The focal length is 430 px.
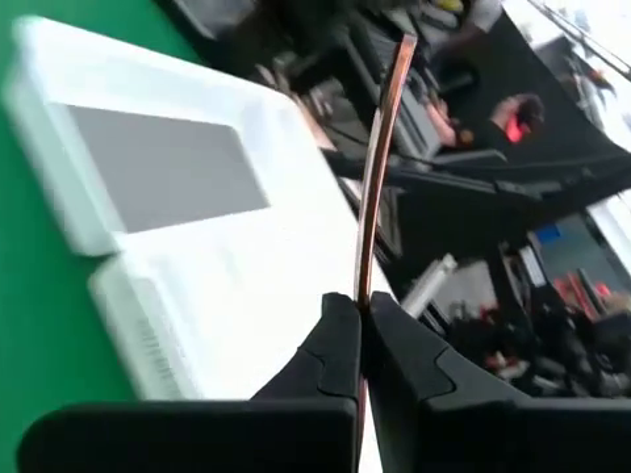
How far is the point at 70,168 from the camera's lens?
21.7 cm

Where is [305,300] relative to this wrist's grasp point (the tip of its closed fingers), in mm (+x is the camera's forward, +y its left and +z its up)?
(281, 20, -38)

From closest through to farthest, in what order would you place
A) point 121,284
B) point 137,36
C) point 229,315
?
point 121,284 < point 229,315 < point 137,36

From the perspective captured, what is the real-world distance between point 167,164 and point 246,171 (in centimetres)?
9.8

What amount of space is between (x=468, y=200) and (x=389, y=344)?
519mm

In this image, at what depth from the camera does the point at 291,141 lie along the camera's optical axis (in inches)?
17.64

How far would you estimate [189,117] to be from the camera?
367 millimetres

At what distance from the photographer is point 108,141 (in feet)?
0.930

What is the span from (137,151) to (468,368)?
0.290 metres

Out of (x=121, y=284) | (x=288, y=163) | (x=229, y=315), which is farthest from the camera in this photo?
(x=288, y=163)

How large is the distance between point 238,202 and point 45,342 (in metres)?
0.199

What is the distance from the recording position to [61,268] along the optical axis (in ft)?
0.733

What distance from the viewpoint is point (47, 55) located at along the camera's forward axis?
0.226 metres

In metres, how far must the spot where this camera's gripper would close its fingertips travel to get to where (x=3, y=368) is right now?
0.168

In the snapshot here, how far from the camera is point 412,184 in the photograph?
21.30 inches

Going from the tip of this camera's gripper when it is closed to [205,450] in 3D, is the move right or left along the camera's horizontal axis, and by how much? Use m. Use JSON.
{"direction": "left", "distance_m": 0.021}

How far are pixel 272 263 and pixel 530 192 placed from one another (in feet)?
1.132

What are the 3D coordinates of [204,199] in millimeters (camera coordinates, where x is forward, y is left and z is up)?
(340, 88, 30)

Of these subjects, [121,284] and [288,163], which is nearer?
[121,284]

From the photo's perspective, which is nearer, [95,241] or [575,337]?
[95,241]

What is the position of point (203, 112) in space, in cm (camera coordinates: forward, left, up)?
(37.5, 9.8, 10.9)

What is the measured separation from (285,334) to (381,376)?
270mm

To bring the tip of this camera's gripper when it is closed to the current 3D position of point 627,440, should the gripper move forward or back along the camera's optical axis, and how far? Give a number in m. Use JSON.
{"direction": "back", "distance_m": 0.074}

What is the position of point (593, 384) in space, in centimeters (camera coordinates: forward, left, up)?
(56.5, -37.7, -20.0)

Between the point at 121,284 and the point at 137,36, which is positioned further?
the point at 137,36

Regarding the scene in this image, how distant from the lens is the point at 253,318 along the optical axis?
1.050 feet

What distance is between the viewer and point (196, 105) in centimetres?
36.2
